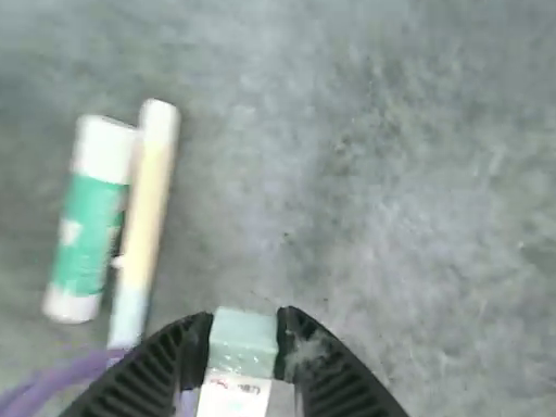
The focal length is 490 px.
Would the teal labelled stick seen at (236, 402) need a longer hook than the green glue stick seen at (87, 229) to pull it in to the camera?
No.
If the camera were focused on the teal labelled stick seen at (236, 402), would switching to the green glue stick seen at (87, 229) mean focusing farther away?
Yes.
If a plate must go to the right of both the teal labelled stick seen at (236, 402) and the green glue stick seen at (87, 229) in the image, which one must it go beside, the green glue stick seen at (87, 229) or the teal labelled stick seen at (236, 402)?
The teal labelled stick.
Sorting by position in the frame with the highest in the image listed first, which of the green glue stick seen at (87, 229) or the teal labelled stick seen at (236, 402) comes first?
The green glue stick.
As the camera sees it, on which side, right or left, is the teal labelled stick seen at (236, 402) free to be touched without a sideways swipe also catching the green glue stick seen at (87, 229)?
Right.
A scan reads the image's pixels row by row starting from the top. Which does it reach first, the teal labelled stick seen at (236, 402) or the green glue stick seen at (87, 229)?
The green glue stick.
